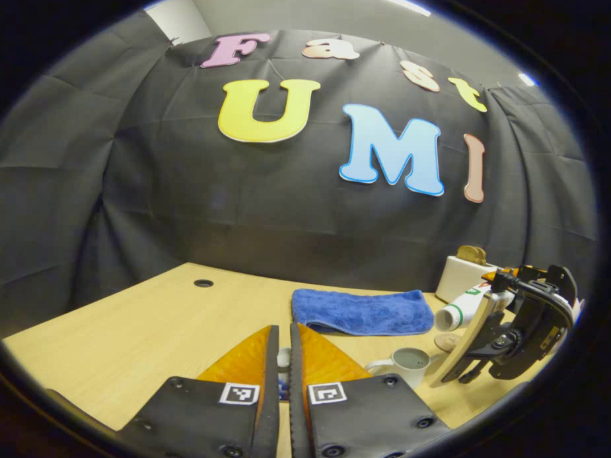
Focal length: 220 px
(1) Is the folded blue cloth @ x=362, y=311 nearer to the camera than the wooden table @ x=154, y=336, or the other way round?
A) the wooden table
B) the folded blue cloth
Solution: A
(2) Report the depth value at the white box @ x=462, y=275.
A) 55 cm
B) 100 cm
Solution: A
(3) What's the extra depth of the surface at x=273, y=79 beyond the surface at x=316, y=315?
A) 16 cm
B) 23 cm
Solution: B
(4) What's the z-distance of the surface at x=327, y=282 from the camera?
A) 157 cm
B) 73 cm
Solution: B
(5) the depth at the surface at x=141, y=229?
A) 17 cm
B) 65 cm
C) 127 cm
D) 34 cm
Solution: B
